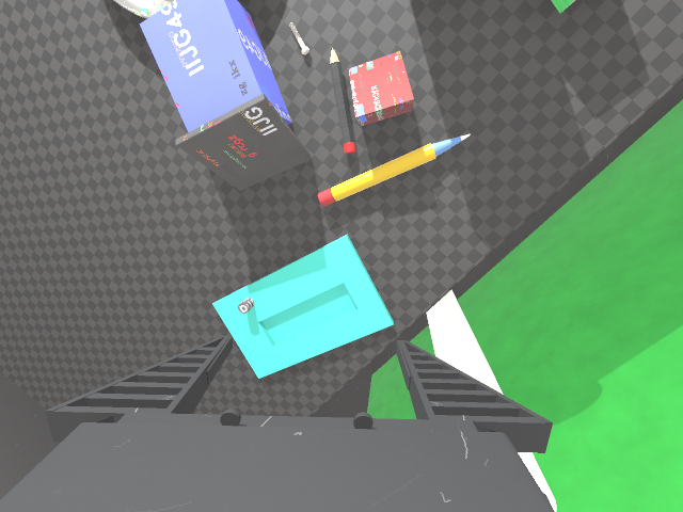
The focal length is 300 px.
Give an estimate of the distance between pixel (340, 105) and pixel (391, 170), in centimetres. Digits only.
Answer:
7.4
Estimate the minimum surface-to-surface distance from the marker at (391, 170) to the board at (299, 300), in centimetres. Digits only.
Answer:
3.5
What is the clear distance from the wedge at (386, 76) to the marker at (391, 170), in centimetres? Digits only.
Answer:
3.3
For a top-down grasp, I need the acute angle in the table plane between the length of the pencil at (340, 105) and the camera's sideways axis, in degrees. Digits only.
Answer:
79
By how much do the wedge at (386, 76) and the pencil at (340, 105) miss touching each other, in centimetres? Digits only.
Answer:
0.6
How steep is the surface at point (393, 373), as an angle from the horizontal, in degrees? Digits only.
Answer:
90
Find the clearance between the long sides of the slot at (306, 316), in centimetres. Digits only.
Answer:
3.3
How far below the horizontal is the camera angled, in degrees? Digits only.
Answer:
73
